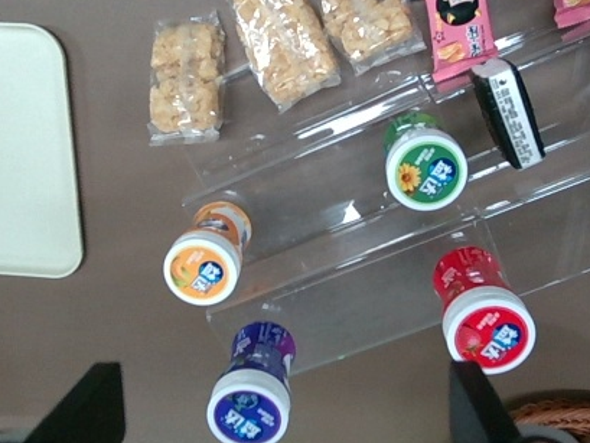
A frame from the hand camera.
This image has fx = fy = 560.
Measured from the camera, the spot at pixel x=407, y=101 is 508 millimeters away.
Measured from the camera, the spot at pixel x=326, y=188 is 563 millimeters away.
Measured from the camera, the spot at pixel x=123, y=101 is 554 millimeters away.
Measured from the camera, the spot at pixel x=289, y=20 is 471 millimeters away.
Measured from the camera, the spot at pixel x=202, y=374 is 662 millimeters away.
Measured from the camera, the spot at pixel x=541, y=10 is 477 millimeters away.
